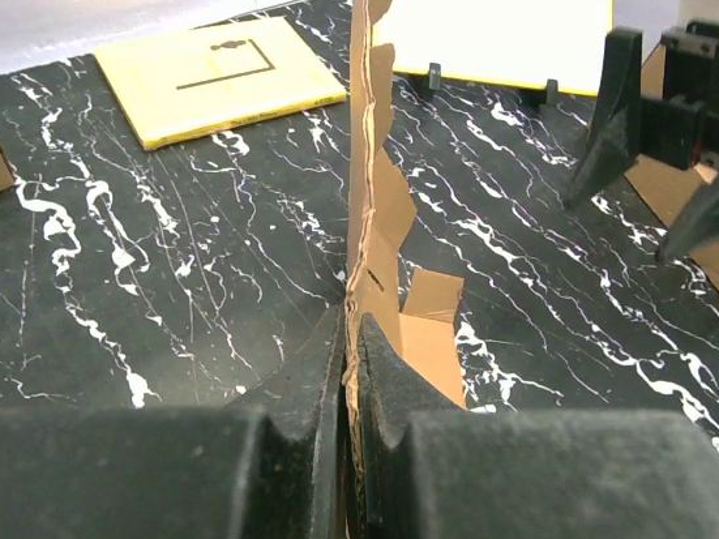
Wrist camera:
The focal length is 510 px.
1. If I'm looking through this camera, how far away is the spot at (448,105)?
Looks like 23.1 inches.
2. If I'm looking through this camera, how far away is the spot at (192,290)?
Looks like 15.4 inches.
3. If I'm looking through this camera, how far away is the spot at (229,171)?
Looks like 18.3 inches.
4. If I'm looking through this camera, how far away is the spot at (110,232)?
Looks like 16.0 inches.
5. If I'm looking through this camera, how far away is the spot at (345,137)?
Looks like 20.5 inches.
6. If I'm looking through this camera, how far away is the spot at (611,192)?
Looks like 21.9 inches.
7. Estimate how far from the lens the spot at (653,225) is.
Roughly 21.2 inches.
